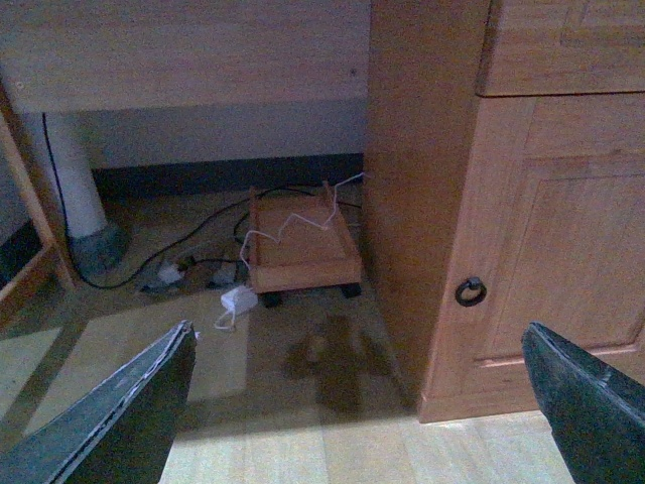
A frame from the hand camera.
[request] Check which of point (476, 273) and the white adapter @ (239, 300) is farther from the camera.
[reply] The white adapter @ (239, 300), by depth.
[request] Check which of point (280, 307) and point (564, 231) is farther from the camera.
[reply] Point (280, 307), by depth.
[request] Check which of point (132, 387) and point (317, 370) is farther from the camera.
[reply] Point (317, 370), by depth.
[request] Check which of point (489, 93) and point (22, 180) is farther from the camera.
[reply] Point (22, 180), by depth.
